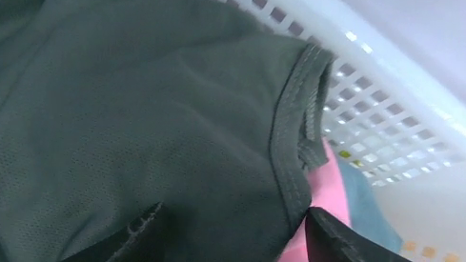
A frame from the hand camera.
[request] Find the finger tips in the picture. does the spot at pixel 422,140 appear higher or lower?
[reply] higher
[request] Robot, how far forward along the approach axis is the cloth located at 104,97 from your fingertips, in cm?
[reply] 3.6 cm
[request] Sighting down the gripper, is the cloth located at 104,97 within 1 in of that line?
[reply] no
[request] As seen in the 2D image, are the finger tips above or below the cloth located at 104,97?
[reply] below
